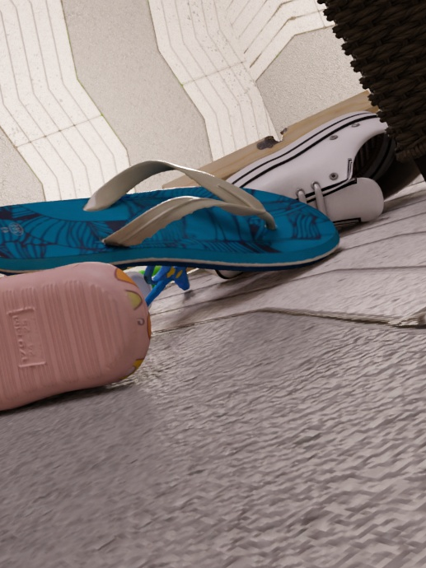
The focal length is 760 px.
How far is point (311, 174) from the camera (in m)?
0.64
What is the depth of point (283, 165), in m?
0.84
